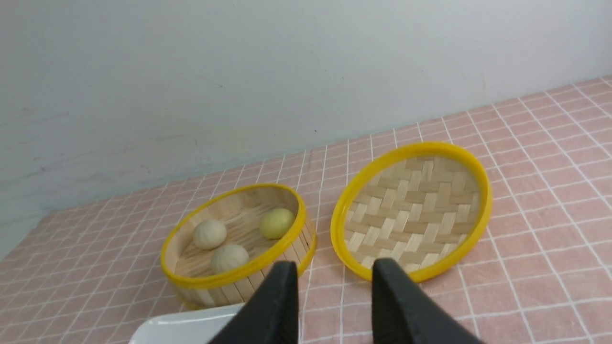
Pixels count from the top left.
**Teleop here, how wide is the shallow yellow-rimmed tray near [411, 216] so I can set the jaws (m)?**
0.22 metres.

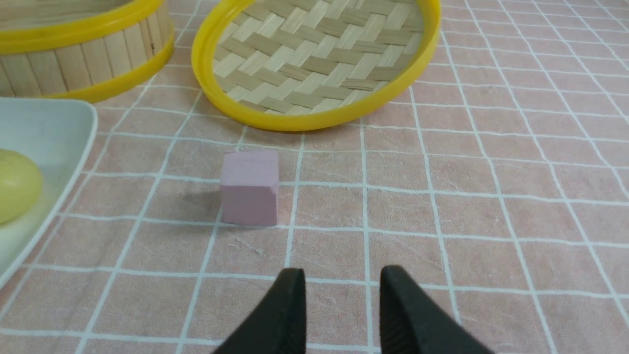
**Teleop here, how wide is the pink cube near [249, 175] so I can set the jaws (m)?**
0.03 metres.

